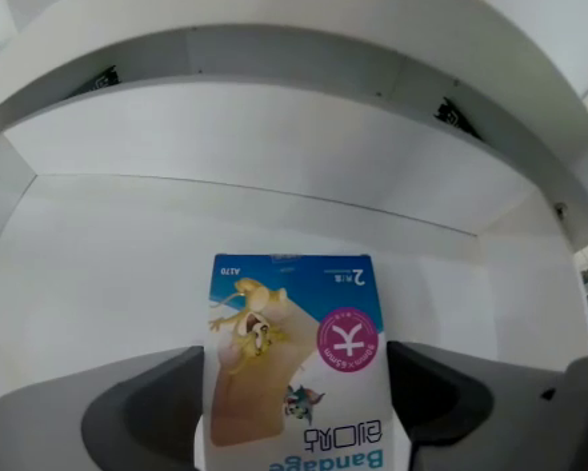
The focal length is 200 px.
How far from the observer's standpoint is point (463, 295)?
4.92 inches

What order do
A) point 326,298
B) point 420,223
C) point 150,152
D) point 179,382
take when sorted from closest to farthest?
point 179,382, point 326,298, point 150,152, point 420,223

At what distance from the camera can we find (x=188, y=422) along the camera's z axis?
0.058 meters

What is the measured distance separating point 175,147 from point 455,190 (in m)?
0.200

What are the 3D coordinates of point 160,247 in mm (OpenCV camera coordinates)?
(-88, 7, 119)

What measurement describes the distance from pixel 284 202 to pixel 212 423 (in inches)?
5.46

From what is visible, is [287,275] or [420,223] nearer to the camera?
[287,275]

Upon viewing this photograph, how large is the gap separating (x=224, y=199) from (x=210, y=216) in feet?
0.057

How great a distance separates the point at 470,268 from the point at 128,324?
0.256 metres

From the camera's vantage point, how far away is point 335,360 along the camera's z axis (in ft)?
0.267

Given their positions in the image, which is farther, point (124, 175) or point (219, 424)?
point (124, 175)

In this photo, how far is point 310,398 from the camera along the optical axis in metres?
0.073

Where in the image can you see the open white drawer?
(102, 231)

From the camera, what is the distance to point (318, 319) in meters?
0.091

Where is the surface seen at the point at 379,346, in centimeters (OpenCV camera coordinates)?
(4.3, 5.5, 8.7)

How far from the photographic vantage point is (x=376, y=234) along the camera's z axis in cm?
14.2

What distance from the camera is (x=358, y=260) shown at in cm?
10.9

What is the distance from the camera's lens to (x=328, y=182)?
138mm
